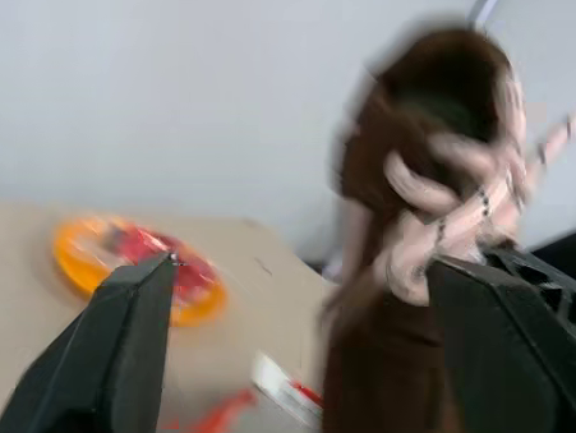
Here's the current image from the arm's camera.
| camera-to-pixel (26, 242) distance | 50.4 cm |
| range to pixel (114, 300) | 7.3 cm |
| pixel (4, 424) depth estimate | 5.8 cm |
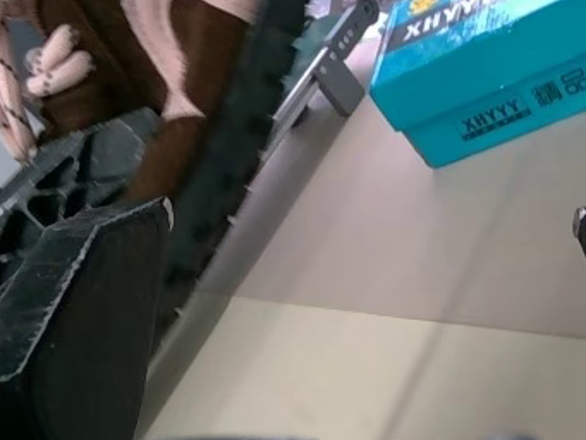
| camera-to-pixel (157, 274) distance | 10.0 cm |
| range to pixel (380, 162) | 61.4 cm |
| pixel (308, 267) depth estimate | 57.0 cm |
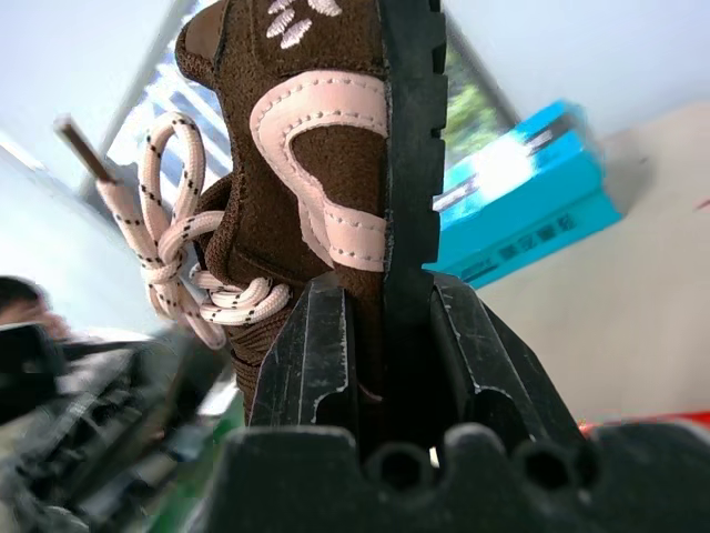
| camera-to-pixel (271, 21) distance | 7.4 cm |
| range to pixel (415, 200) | 7.1 cm |
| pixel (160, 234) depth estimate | 10.4 cm |
